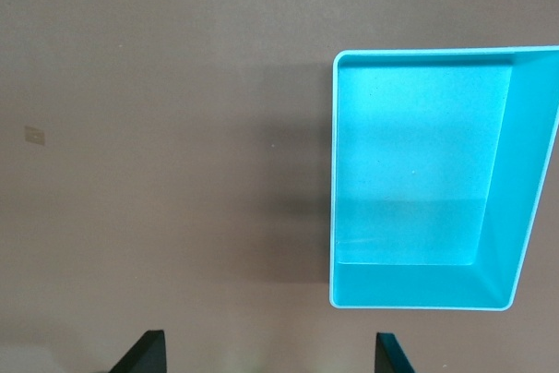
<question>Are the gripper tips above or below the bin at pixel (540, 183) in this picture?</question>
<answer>below</answer>
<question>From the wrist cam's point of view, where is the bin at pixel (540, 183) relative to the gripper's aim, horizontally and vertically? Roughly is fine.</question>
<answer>11 in to the right / 3 in up</answer>
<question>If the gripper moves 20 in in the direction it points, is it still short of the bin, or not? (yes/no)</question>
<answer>no</answer>
